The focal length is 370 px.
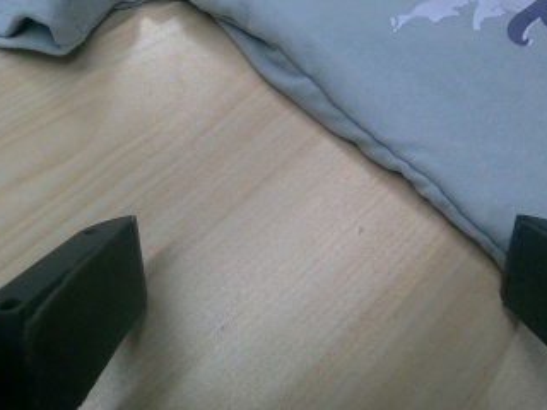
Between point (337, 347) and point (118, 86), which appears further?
point (118, 86)

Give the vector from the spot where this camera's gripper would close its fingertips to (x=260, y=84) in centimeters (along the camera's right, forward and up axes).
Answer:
(-1.8, 1.7, 4.8)

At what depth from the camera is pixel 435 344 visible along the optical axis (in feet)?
0.289

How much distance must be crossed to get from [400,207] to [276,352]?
0.174 feet

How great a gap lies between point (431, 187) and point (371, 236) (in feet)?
0.076

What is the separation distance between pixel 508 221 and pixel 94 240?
102 mm

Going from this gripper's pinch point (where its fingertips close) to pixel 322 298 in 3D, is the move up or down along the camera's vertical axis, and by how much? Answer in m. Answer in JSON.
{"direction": "down", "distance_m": 0.017}

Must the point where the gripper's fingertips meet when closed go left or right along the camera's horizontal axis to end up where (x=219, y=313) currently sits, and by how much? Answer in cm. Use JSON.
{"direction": "left", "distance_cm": 2.7}

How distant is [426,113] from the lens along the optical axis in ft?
0.377

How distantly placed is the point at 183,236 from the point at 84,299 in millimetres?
40

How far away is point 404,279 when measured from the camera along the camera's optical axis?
96 millimetres

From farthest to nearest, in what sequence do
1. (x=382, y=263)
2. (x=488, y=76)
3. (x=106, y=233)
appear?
(x=488, y=76) > (x=382, y=263) > (x=106, y=233)

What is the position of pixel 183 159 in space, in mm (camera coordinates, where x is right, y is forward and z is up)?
(-28, 115, 14)

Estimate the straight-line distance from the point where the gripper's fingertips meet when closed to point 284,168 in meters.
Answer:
0.020

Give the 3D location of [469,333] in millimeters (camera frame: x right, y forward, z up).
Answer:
(48, 89, -32)

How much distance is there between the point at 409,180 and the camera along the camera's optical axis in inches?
4.27

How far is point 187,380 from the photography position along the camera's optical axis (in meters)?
0.086

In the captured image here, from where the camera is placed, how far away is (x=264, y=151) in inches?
4.56

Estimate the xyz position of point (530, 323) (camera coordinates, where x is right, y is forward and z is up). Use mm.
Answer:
(55, 77, -25)

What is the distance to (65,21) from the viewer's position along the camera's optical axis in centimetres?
12.7

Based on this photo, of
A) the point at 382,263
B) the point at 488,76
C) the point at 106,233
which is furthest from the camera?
the point at 488,76

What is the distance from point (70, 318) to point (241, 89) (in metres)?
0.091

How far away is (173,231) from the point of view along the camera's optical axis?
104 mm

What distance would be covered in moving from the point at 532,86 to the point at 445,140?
0.041 meters

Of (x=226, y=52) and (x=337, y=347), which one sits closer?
(x=337, y=347)

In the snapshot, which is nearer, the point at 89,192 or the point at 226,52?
the point at 89,192

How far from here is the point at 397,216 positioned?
4.11 inches
